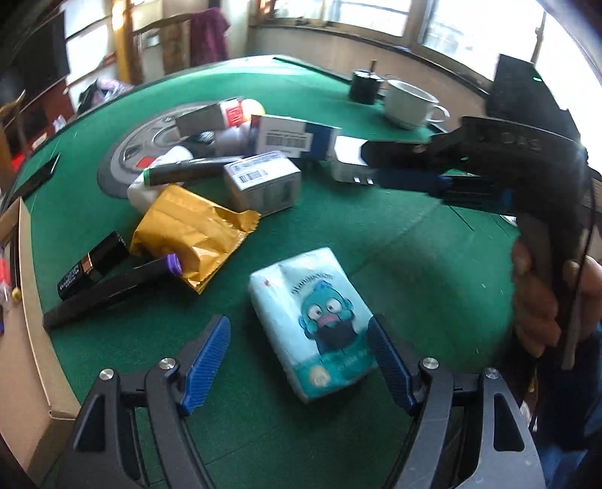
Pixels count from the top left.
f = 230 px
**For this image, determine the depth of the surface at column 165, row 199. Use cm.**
13.5

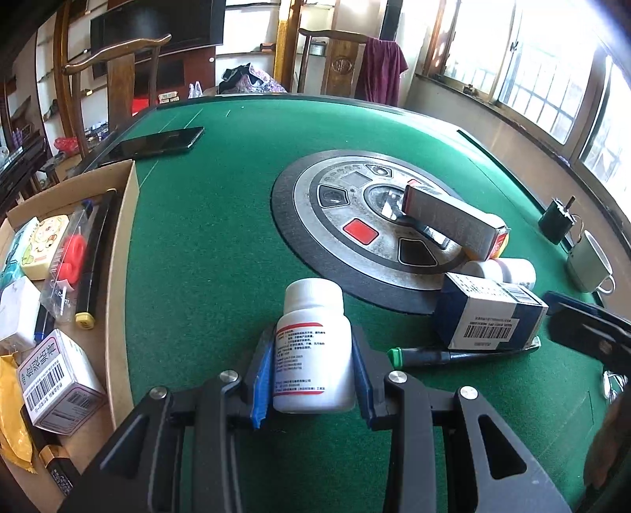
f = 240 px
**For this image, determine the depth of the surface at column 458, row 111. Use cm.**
114.1

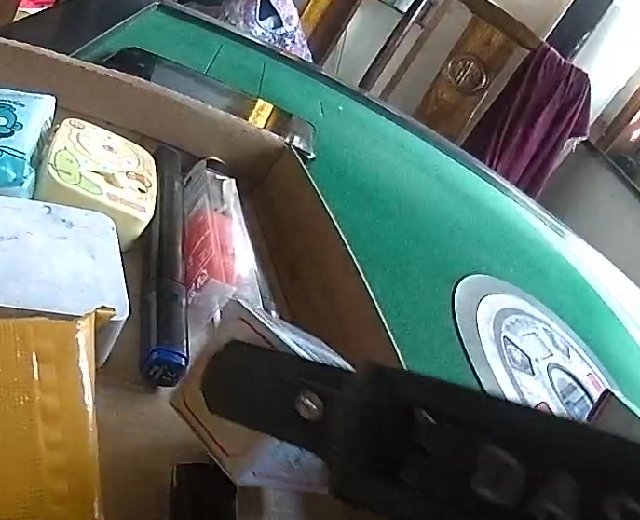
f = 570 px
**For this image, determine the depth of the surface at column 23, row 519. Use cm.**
8.5

